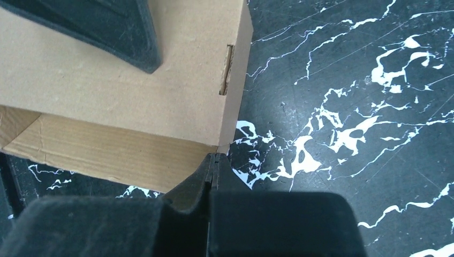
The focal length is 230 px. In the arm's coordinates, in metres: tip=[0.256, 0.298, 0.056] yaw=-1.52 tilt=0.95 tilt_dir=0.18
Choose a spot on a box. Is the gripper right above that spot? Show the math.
Box: at (115, 123)
Spot straight below the gripper: (225, 155)
Gap right in the picture: about -0.061 m
Gap up in the picture: about 0.023 m
Picture right, in the arm's axes = (cos(yaw), sin(yaw)) = (cos(-1.52), sin(-1.52)) = (0.051, -0.999)
Picture up, in the arm's axes = (-sin(yaw), cos(yaw)) = (0.999, 0.051)
Move = gap right * picture right + gap up * picture up = -0.061 * (0.051, -0.999) + 0.023 * (0.999, 0.051) = (0.020, 0.062) m
Goal = tip + move = (0.256, 0.298) + (0.020, 0.062) = (0.276, 0.360) m
Length of the move = sqrt(0.020^2 + 0.062^2) = 0.065 m
Lined up (within 0.02 m)? 0.065 >= 0.02, so no
